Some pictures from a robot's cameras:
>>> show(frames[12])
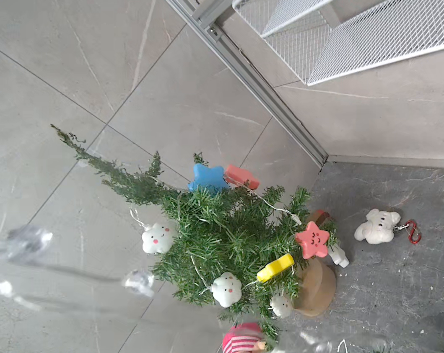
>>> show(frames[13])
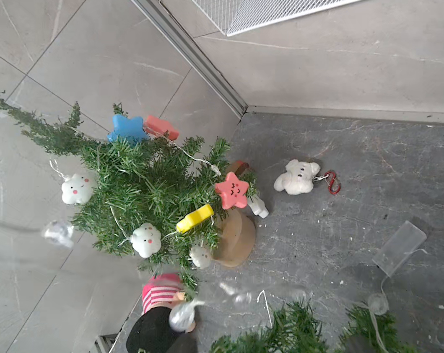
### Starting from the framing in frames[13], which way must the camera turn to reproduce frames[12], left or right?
Left

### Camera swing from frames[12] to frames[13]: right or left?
Right

